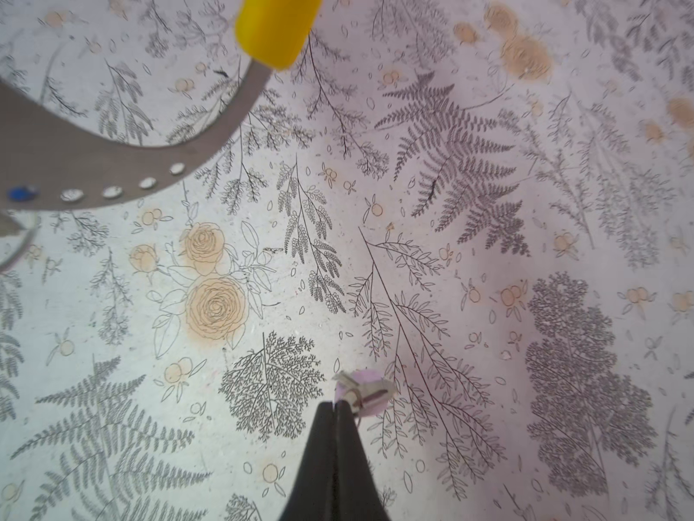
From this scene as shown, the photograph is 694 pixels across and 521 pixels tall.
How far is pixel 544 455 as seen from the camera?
0.639 feet

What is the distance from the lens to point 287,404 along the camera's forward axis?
0.183m

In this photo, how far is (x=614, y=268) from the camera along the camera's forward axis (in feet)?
0.743

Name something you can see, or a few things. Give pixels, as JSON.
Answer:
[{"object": "lilac-tagged key", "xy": [366, 390]}]

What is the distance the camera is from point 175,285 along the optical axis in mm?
188

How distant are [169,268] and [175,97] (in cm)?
12.5

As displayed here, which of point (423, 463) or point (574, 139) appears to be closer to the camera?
point (423, 463)

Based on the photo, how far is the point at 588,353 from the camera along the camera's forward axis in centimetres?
21.1

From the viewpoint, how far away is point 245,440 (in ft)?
0.578

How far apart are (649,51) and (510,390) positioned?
0.316 m

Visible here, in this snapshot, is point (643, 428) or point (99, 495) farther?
point (643, 428)

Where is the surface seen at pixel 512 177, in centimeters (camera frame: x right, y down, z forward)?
(12.8, -6.1, 23.2)

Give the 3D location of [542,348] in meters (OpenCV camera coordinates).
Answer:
(0.134, 0.056, 0.208)

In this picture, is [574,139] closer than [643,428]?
No

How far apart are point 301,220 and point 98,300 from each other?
0.140 meters

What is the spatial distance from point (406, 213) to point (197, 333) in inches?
6.36

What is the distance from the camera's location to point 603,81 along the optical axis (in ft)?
0.853

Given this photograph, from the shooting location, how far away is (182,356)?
7.12 inches
